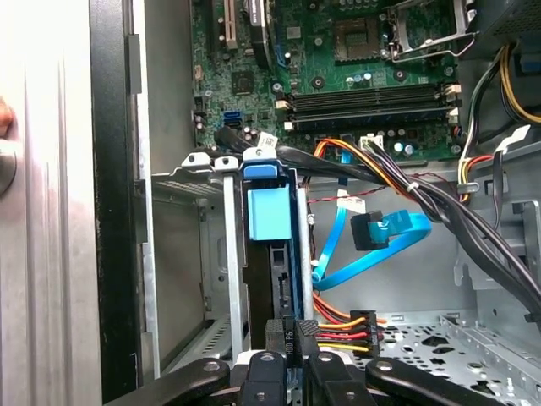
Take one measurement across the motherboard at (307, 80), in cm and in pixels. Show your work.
True size ≈ 24.3 cm
Opposite edges: (194, 80), (456, 80)
Apparent size = 456 − 194 = 262 px
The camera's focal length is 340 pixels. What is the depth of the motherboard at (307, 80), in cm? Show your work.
Distance from the camera = focal length × true size / apparent size = 340 × 24.3 / 262 = 31.5 cm
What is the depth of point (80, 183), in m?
0.353
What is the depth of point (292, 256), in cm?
17.9
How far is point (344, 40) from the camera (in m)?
0.312
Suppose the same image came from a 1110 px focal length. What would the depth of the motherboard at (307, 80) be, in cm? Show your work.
Distance from the camera = focal length × true size / apparent size = 1110 × 24.3 / 262 = 103.0 cm
